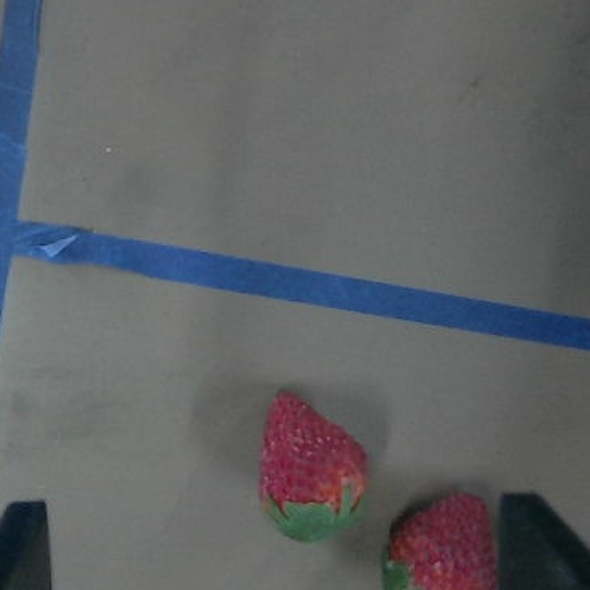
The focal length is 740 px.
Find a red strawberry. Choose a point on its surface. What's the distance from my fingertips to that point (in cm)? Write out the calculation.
Where the fingertips would meet: at (268, 514), depth ≈ 16.0 cm
Red strawberry: at (311, 461), depth ≈ 19.5 cm
Ahead = object depth - fingertip depth = 19.5 - 16.0 = 3.5 cm
Right of the fingertips ≈ 1.4 cm
Down from the fingertips ≈ -0.1 cm
Total distance = sqrt(ahead^2 + right^2 + down^2) = sqrt(3.5^2 + 1.4^2 + (-0.1)^2) = 3.8 cm
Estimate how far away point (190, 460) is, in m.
0.218
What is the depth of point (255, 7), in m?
0.194
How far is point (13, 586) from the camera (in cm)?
12.0
